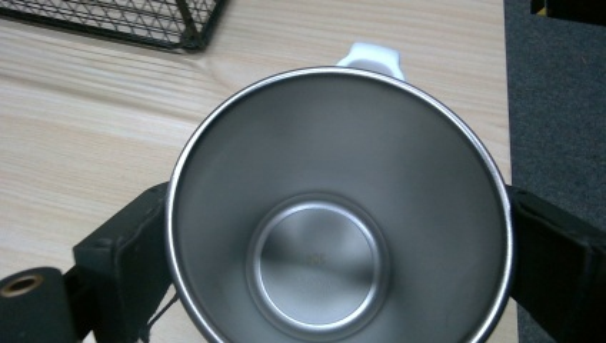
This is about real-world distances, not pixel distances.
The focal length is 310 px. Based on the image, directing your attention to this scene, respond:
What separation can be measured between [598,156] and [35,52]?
1.260m

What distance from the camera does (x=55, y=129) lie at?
0.209 meters

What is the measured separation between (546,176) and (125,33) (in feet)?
3.488

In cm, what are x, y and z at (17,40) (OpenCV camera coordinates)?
(-21.9, -10.2, 23.8)

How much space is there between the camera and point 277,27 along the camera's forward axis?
24.3 centimetres

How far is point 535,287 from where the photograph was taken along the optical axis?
0.071 m

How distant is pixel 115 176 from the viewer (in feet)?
0.644

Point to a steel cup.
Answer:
(340, 207)

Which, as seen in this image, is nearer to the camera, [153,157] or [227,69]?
[153,157]

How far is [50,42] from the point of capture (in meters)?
0.238

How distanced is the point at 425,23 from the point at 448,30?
0.018m

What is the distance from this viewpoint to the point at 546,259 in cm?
6.7

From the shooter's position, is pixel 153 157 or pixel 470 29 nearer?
pixel 153 157

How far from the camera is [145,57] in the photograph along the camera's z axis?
0.760 ft

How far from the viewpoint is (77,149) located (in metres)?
0.204

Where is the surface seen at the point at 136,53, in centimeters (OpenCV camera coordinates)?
(-12.5, -9.0, 23.3)

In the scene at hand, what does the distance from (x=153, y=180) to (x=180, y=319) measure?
0.084 metres
